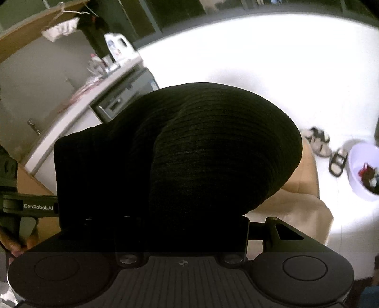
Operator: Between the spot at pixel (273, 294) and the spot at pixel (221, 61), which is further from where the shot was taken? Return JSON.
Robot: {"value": "spot at pixel (221, 61)"}
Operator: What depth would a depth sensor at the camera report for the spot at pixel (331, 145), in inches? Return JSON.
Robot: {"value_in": 40.6}
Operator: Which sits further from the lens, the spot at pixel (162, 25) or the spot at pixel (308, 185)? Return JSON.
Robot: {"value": "spot at pixel (162, 25)"}
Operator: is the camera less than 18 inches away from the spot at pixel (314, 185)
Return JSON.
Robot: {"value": true}
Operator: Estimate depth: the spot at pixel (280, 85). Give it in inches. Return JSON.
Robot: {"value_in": 40.0}
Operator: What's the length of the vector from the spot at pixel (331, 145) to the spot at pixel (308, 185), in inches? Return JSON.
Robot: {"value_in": 47.1}
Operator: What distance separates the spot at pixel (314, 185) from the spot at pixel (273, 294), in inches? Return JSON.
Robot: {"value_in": 14.6}
